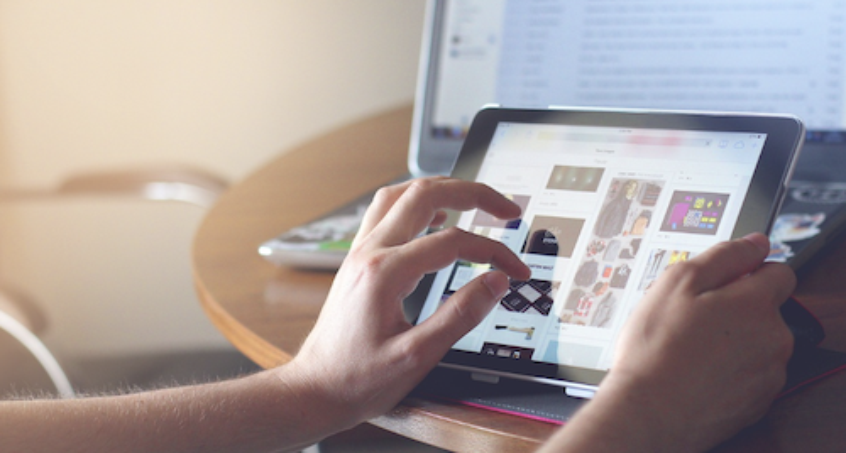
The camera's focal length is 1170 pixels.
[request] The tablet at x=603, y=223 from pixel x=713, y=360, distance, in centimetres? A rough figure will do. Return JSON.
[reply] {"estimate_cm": 12}
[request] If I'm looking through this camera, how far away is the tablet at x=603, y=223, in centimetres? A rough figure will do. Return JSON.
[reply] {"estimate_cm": 62}
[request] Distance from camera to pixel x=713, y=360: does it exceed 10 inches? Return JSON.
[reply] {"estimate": true}
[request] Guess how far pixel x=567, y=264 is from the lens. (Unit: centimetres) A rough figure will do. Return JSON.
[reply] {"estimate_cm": 61}
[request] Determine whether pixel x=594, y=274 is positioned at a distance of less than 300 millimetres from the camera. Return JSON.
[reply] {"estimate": false}
